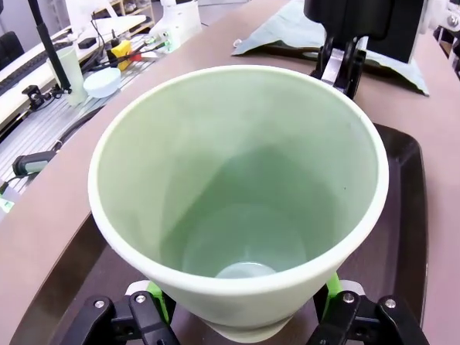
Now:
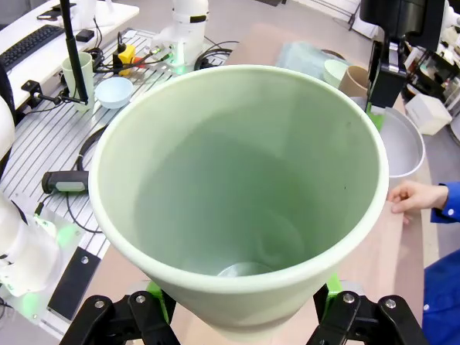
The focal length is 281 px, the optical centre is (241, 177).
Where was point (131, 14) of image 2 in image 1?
[138, 22]
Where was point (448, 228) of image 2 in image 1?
out of view
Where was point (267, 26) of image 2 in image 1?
out of view
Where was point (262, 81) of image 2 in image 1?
moved
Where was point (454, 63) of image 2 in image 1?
out of view
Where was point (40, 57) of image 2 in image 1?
[45, 67]
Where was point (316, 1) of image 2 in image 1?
hidden
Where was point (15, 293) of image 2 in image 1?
out of view
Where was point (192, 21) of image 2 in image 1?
[178, 2]
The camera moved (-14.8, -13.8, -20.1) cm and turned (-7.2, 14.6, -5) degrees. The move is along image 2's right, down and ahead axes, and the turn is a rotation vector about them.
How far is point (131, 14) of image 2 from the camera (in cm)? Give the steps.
In image 1: (138, 22)
Lens distortion: too large to triangulate
Depth by eye ~ 98.4 cm
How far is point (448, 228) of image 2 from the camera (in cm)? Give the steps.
In image 1: out of view, so can't triangulate
Depth by eye ~ 183.1 cm
